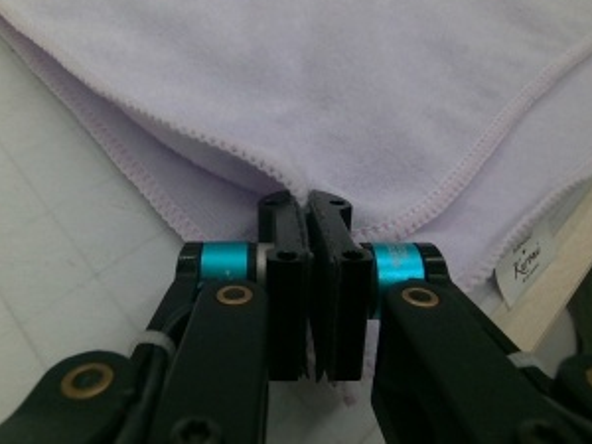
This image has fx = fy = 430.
1. The small white label is the destination. Which way should the towel at (423, 93) be pushed: left or right?
Right
2. If the towel at (423, 93) were slid to the small white label, which way would it move in the image, down or up?
Down
3. Does the width of the small white label exceed 30 mm? Return a boolean.
False
